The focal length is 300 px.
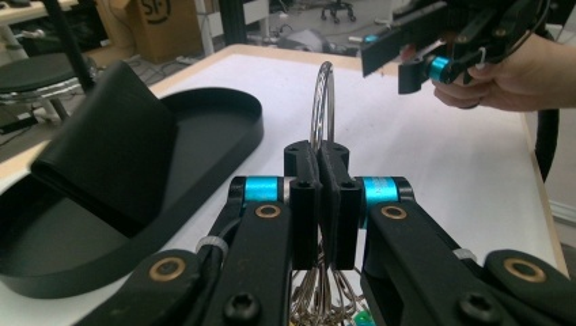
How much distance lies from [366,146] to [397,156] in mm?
37

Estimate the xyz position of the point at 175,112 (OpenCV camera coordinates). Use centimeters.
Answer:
(-15.2, -6.8, 40.4)

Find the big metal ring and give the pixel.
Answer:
(321, 107)

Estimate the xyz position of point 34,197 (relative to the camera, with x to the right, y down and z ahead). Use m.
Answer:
(-0.238, 0.034, 0.275)

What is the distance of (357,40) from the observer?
263.9 cm

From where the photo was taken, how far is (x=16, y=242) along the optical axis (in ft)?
0.804

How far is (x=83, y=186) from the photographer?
0.205m

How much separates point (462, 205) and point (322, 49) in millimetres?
1883

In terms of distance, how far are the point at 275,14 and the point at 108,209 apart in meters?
3.742

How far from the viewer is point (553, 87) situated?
248 mm

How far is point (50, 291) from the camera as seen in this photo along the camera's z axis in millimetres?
200

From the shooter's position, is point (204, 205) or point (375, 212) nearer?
point (375, 212)

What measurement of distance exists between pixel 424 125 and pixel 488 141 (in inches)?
2.80

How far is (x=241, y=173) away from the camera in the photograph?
30.9cm

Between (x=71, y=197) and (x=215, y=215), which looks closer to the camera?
(x=71, y=197)

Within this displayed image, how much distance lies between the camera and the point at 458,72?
200 millimetres

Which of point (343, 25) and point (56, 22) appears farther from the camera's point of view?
point (343, 25)

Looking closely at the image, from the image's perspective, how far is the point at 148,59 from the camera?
240.4cm
